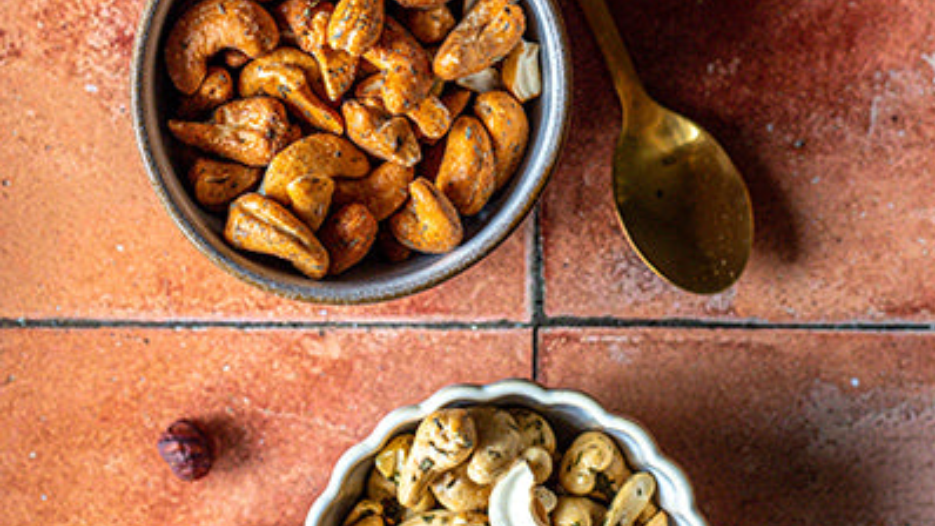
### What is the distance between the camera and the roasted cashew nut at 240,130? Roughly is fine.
Approximately 16 in.

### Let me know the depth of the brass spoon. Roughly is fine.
Approximately 17 in.

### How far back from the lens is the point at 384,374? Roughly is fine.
Approximately 18 in.

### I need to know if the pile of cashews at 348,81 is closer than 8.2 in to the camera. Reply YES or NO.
NO.

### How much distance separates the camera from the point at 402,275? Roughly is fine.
Approximately 16 in.

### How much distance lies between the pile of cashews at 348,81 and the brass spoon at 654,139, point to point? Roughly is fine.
Approximately 3 in.

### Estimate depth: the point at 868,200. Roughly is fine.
Approximately 18 in.

